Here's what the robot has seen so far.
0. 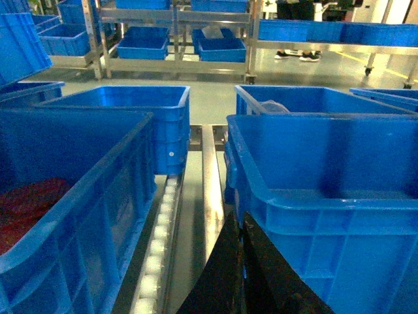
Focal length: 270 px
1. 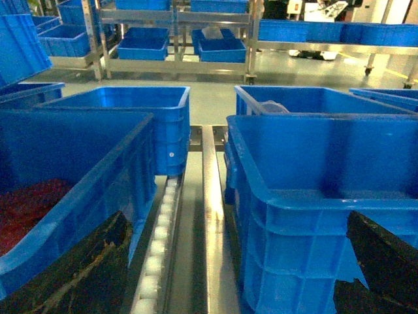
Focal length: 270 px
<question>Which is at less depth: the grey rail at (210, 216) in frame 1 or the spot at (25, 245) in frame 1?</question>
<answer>spot at (25, 245) in frame 1</answer>
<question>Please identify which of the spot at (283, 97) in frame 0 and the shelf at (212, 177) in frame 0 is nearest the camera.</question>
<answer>shelf at (212, 177) in frame 0</answer>
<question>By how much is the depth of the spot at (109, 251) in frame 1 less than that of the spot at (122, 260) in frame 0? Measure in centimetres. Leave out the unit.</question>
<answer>26.4</answer>
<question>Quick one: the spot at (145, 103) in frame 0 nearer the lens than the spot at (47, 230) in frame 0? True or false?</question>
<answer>False.</answer>
